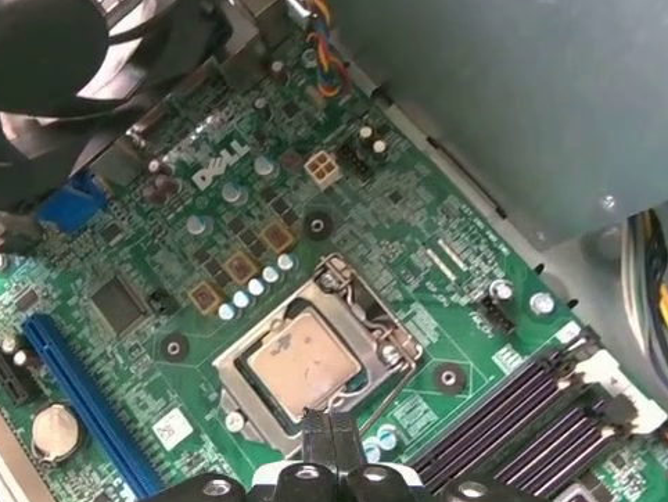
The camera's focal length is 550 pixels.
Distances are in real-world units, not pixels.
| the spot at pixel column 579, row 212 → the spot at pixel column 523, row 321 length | 5.7 centimetres |
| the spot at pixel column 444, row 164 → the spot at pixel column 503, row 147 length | 4.8 centimetres |
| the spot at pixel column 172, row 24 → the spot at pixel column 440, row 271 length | 12.8 centimetres |
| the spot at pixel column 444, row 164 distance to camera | 22.0 centimetres |
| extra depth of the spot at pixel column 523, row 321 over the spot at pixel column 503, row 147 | 3.4 centimetres |
